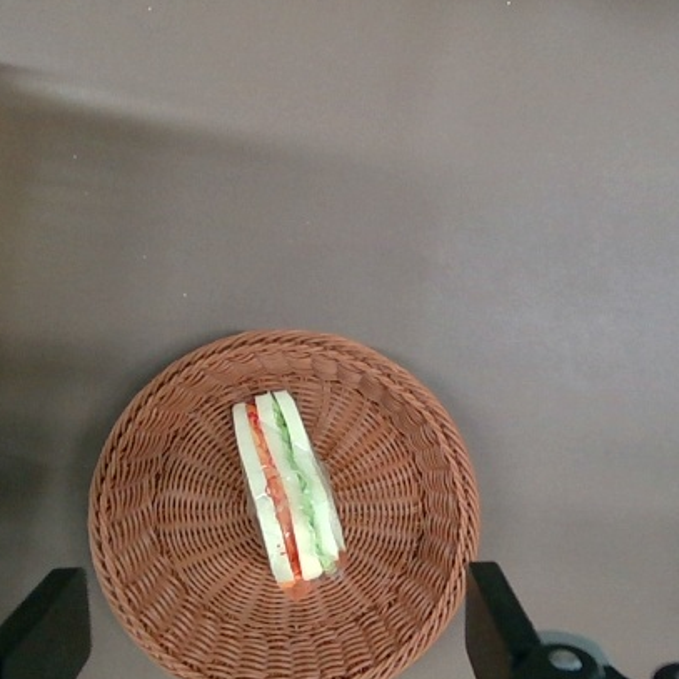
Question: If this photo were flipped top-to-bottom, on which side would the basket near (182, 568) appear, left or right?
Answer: left

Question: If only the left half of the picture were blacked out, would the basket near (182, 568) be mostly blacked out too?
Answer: yes

